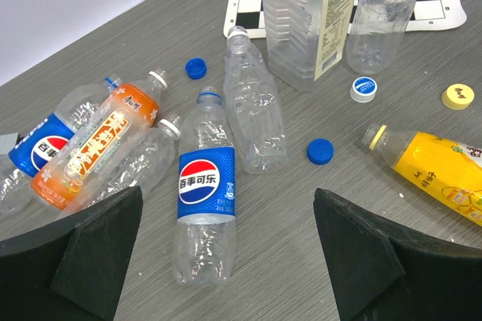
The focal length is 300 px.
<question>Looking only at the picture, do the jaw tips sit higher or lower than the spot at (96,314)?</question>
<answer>In the picture, the jaw tips appear higher than the spot at (96,314).</answer>
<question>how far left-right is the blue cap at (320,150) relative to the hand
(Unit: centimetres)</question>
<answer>Approximately 10.6 centimetres to the right.</answer>
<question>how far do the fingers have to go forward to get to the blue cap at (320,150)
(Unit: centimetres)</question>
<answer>14.7 centimetres ahead.</answer>
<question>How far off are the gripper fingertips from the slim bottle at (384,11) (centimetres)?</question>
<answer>Close to 27.4 centimetres.</answer>
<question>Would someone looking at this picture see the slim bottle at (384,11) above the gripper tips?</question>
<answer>Yes.</answer>
